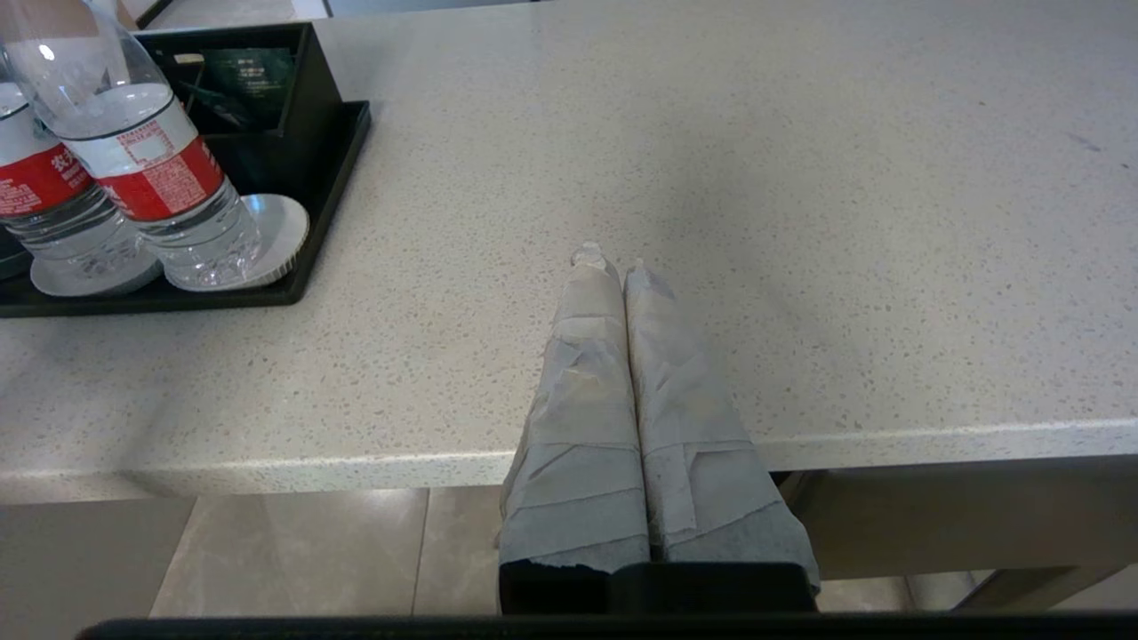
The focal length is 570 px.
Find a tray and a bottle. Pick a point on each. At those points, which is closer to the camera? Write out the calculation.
Tray: at (317, 192), depth ≈ 46.4 cm
Bottle: at (84, 69), depth ≈ 30.8 cm
Comparison: 30.8 < 46.4
Closer to the camera: bottle
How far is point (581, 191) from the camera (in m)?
0.449
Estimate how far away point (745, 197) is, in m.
0.432
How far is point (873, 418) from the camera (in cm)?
31.4
